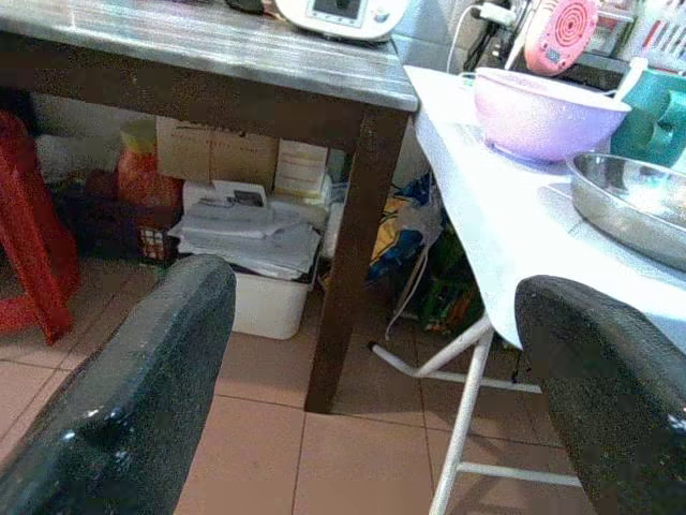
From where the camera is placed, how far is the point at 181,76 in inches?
22.28

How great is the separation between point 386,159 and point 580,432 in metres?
0.573

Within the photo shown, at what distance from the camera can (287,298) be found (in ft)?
3.393

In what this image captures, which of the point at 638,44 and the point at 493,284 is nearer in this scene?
the point at 493,284

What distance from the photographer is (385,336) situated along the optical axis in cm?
117.5

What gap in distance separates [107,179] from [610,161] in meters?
1.212

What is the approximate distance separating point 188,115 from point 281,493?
0.679m

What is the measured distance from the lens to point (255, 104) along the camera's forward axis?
586 mm

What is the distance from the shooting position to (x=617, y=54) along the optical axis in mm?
856

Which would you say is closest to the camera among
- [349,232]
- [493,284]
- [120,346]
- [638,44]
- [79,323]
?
[120,346]

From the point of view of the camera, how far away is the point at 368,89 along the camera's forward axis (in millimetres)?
561

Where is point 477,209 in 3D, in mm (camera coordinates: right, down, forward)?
(93, -34, 311)

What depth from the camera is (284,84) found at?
1.829ft

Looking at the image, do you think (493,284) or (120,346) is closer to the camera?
(120,346)

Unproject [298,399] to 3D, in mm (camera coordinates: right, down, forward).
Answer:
(-109, 318, 975)

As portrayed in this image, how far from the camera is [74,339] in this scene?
1.019 meters

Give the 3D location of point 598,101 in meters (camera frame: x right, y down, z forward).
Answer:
(0.247, -0.153, 0.427)

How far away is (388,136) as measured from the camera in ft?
1.980

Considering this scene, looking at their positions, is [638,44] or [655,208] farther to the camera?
[638,44]

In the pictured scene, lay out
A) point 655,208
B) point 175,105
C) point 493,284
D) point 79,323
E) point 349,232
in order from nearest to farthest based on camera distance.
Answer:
point 493,284
point 655,208
point 175,105
point 349,232
point 79,323

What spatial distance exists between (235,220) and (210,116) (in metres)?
0.469

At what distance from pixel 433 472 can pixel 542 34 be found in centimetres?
85.7
